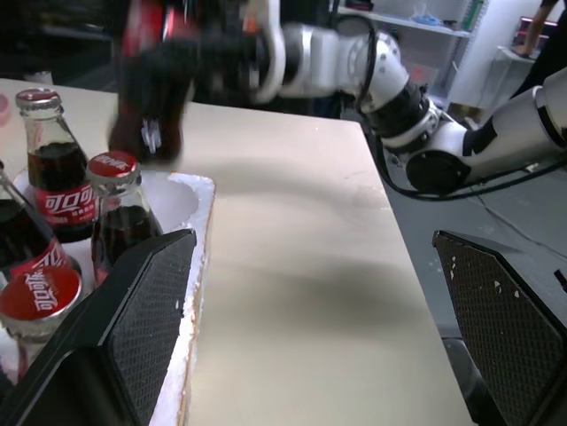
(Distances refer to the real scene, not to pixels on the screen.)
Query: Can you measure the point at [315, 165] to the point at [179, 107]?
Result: Just about 348 mm.
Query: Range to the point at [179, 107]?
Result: 259 mm, roughly.
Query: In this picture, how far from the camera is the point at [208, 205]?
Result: Looks like 301 mm.
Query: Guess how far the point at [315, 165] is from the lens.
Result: I'd say 581 mm.
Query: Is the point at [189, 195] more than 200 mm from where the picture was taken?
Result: yes
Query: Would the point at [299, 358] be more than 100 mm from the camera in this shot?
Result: yes
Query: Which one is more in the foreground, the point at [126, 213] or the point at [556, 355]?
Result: It looks like the point at [556, 355] is nearer.
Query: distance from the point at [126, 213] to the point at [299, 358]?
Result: The distance is about 194 mm.
